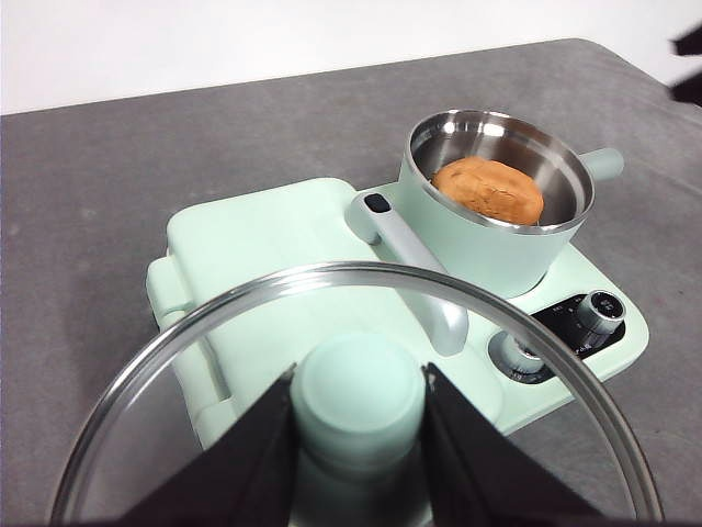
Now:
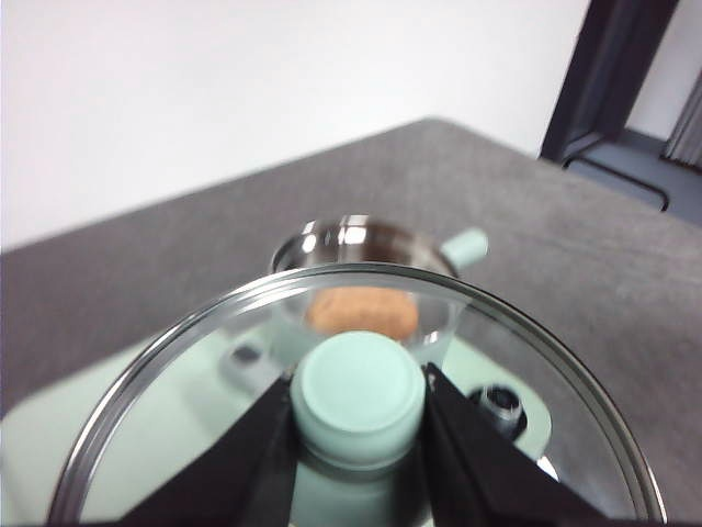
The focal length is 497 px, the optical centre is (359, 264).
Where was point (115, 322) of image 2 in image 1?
[254, 172]
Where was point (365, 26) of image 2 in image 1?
out of view
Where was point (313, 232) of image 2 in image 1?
[454, 118]
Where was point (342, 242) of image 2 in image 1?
[481, 132]
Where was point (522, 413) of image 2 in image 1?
[621, 324]
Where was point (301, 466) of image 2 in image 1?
moved
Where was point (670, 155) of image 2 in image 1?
out of view
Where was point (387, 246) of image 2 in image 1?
[523, 144]
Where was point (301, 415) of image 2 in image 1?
moved
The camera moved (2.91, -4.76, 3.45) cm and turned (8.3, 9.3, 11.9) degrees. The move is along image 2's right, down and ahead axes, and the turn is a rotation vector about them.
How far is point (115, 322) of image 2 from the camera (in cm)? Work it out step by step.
Same point in image 1: (254, 172)
Lens distortion: small
Corrected for the turn = (254, 172) rotated by (-8.3, -9.3, -11.9) degrees = (158, 275)
Shift in y = 275 − 322 = -47 px
Pixels from centre = 275 − 264 = 11 px
Depth = (focal length × move down − pixels from centre × move ahead) ÷ shift = (497 × (-4.76) − 11 × 3.45) ÷ (-47) = (-2365.72 − 37.95) ÷ (-47) = -2403.67 ÷ (-47) = 51.1 cm
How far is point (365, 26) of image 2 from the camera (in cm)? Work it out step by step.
Same point in image 1: out of view, so can't triangulate
Estimated depth ≈ 82.2 cm
